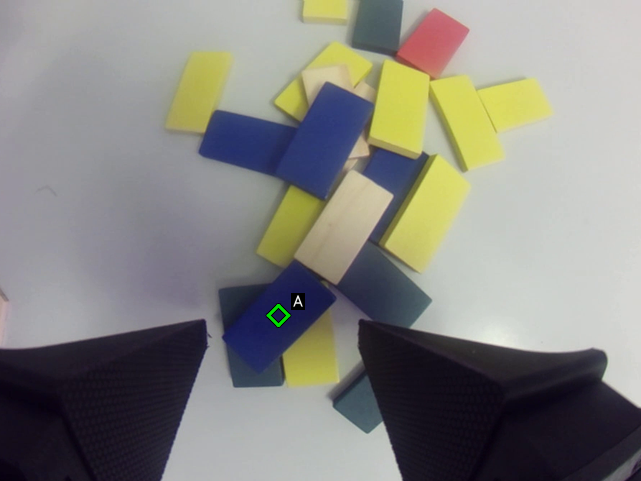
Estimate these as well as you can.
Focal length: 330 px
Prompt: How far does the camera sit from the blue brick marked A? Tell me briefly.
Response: The blue brick marked A sits 11.9 cm from the camera.

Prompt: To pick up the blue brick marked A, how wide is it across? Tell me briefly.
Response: The real width of the blue brick marked A is roughly 2.1 cm.

